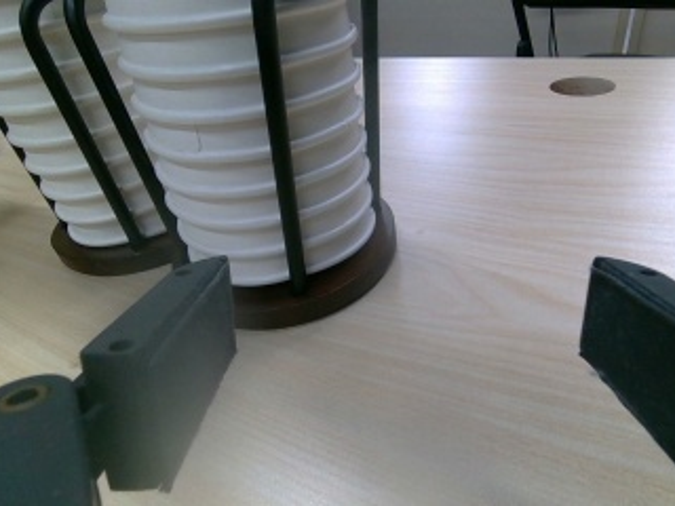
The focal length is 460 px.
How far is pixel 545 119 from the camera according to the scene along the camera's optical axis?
0.32 meters

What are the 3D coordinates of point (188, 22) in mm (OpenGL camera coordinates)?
(-42, 66, -134)

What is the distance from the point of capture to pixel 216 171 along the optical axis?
163 mm

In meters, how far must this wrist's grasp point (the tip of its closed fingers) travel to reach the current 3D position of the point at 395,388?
0.06

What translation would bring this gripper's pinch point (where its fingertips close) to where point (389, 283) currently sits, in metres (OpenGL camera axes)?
(0.007, -0.007, -0.091)

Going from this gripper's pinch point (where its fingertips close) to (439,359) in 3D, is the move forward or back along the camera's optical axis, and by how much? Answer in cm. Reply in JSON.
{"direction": "forward", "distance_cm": 5.3}

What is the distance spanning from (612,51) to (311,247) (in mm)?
1473

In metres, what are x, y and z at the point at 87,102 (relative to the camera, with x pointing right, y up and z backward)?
(-0.106, 0.065, -0.203)

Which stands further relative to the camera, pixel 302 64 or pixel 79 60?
pixel 79 60

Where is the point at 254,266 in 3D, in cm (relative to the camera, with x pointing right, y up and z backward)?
(-3.2, -0.5, -18.4)

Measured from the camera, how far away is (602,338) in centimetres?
8.7

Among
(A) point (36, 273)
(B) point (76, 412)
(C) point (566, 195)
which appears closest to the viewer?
(B) point (76, 412)

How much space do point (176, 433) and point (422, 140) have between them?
0.28 m

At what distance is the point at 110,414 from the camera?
0.07 m

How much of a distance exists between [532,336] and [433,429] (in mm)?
53

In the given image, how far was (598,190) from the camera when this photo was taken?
23.4 cm

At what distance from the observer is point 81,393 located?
0.07m

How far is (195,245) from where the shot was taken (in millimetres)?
192

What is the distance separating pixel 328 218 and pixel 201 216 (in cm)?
4.8

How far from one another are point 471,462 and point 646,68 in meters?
0.39

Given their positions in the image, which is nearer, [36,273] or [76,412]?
[76,412]

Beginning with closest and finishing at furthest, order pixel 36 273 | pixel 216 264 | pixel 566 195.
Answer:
pixel 216 264 < pixel 566 195 < pixel 36 273

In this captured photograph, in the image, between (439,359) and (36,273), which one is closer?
(439,359)

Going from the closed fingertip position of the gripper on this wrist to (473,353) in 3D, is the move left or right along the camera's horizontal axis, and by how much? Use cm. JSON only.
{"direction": "right", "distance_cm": 3.3}

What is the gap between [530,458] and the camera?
0.423 feet

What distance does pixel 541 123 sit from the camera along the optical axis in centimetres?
31.2
